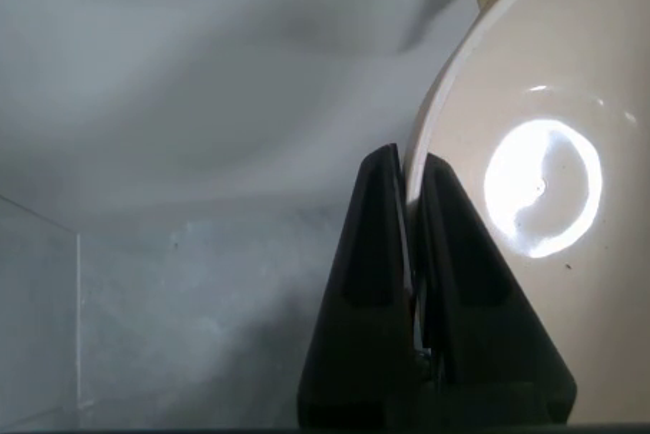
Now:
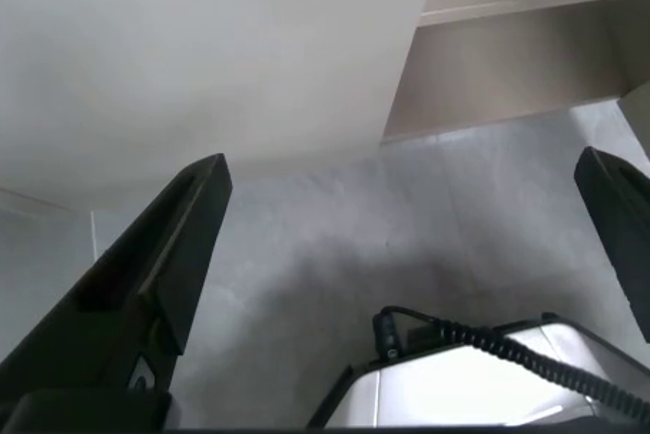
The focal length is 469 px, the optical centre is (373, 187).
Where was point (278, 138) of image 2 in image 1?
[295, 179]
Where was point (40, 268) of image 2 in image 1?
[35, 288]
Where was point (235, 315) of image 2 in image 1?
[218, 346]
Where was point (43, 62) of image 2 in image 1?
[140, 106]
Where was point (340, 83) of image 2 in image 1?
[370, 139]
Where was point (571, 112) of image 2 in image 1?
hidden
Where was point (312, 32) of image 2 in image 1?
[369, 100]
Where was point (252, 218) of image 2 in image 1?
[242, 250]
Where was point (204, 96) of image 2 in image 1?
[254, 142]
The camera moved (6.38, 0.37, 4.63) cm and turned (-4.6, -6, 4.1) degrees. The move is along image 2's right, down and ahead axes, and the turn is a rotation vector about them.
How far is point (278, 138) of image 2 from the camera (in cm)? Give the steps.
In image 1: (295, 179)
Lens distortion: small
Corrected for the turn = (295, 179) rotated by (4.6, 6, -4.1) degrees = (343, 145)
Disparity in x = 343 − 278 = 65 px
Pixels from centre = 343 − 373 = -30 px
Depth = (focal length × move right − pixels from centre × move ahead) ÷ disparity = (469 × 6.38 − (-30) × 4.63) ÷ 65 = (2992.22 − (-138.9)) ÷ 65 = 3131.12 ÷ 65 = 48.2 cm
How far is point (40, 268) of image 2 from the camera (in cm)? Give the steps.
In image 1: (35, 288)
Lens distortion: too large to triangulate
Depth by eye ≈ 55.5 cm
